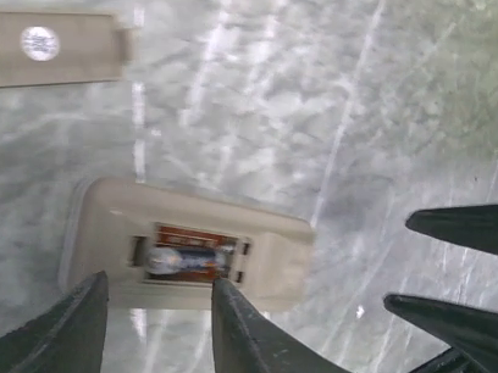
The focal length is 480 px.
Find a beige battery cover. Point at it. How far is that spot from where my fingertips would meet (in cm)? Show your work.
Where the fingertips would meet: at (160, 286), depth ≈ 14.9 cm
Beige battery cover: at (14, 46), depth ≈ 15.8 cm
Forward = object depth − fingertip depth = 15.8 − 14.9 = 0.9 cm
Right of the fingertips ≈ -4.9 cm
Down from the fingertips ≈ -7.8 cm
Total distance = √(forward² + right² + down²) = √(0.9² + (-4.9)² + (-7.8)²) = 9.3 cm
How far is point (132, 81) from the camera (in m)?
0.188
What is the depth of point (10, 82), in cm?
15.9
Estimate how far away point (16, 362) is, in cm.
8.1
